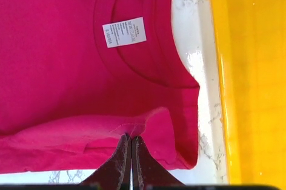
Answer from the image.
the white label at [123, 32] physical width: 25 millimeters
the white label at [123, 32] end-to-end length: 43 millimeters
